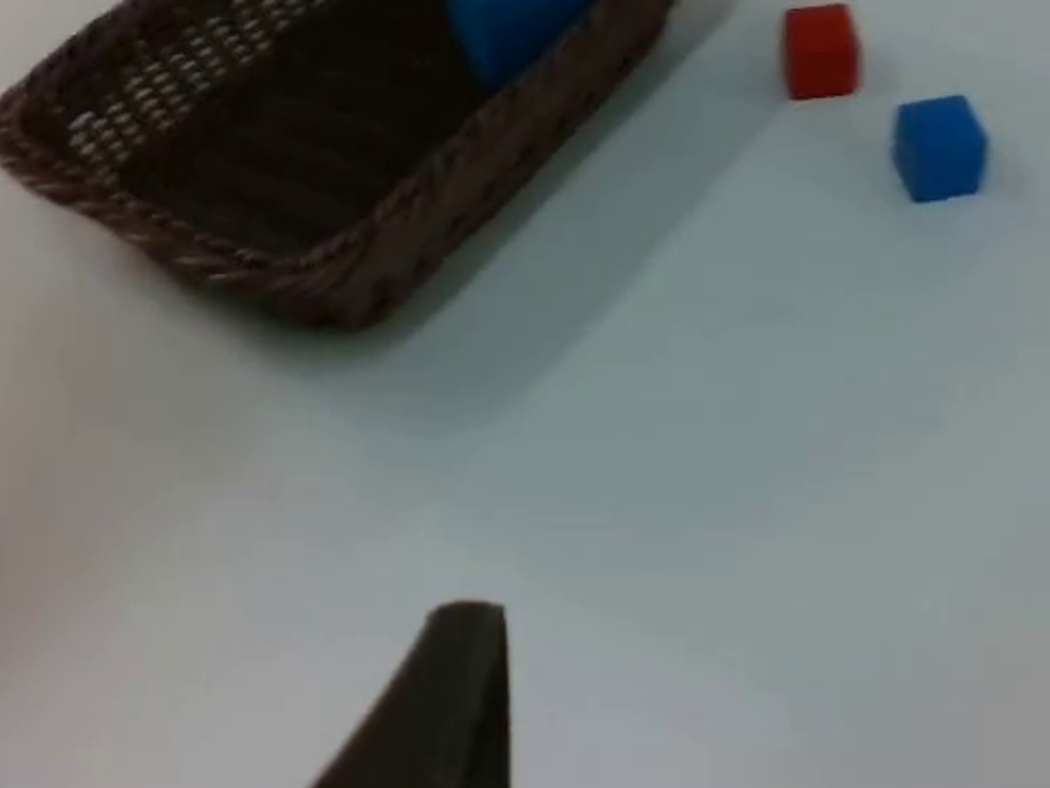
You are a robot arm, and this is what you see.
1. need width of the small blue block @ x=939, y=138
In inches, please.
The small blue block @ x=939, y=138: about 1.5 inches.
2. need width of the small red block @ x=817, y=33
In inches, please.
The small red block @ x=817, y=33: about 1.3 inches.
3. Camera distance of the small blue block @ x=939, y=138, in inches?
20.6 inches, roughly.
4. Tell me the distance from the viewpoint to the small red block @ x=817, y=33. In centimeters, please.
About 57.3 centimeters from the camera.
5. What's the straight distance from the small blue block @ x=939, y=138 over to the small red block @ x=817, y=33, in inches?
Estimated: 3.2 inches.
